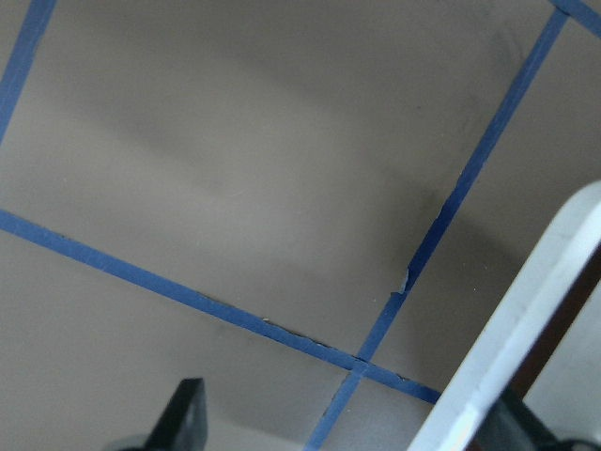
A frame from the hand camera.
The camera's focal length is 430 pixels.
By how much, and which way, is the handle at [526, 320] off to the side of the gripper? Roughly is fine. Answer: right by 0.06 m
